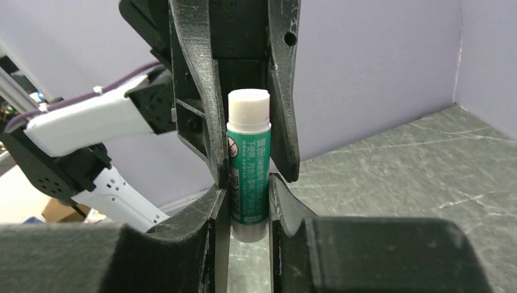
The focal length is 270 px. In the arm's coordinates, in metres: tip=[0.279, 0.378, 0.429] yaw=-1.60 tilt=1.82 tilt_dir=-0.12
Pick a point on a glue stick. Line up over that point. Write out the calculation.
Glue stick: pixel (248, 125)
Going straight down, the gripper lands at: (253, 178)
Gap right in the picture ≈ 0.015 m
Gap up in the picture ≈ -0.017 m, ignoring height (the point only appears above the landing spot because of the viewpoint)
Picture right, in the arm's axes = (cos(yaw), sin(yaw)) = (cos(-1.60), sin(-1.60)) = (-0.029, -1.000)
Picture up, in the arm's axes = (-sin(yaw), cos(yaw)) = (1.000, -0.029)
Move = gap right · picture right + gap up · picture up = 0.015 · (-0.029, -1.000) + (-0.017) · (1.000, -0.029) = (-0.017, -0.015) m
Goal = tip + move = (0.279, 0.378) + (-0.017, -0.015) = (0.262, 0.363) m
Distance to move = √((-0.017)² + (-0.015)²) = 0.023 m
Lined up before moving (within 0.02 m)? 0.023 ≥ 0.02, so no
